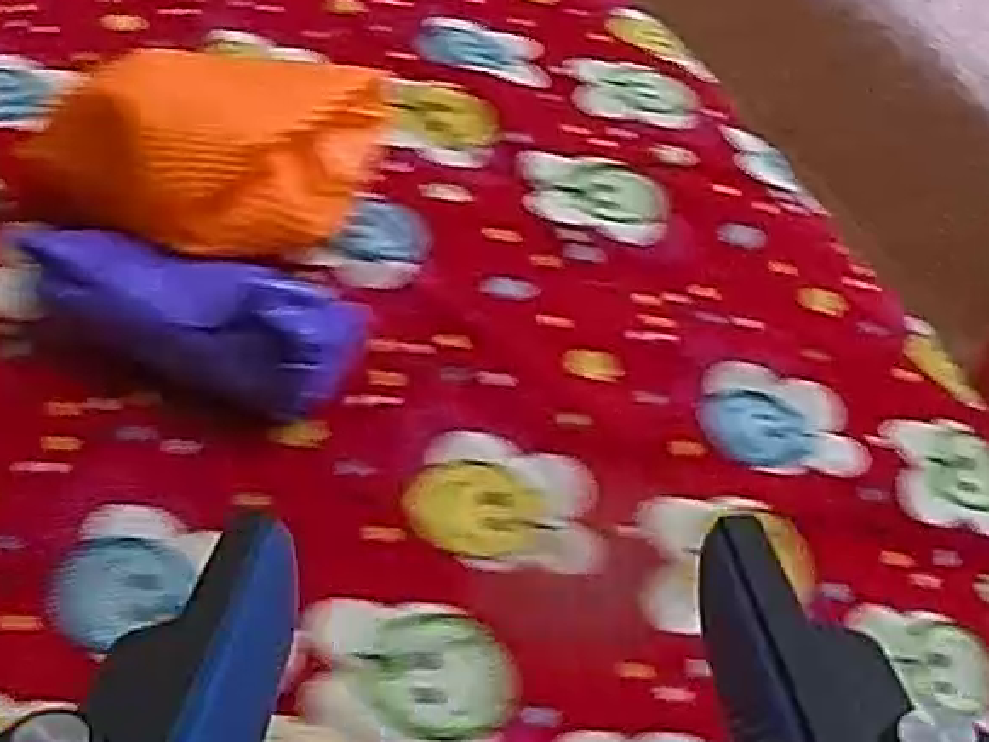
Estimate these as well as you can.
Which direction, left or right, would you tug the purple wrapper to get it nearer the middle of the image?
right
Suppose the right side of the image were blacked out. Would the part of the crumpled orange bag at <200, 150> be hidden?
no
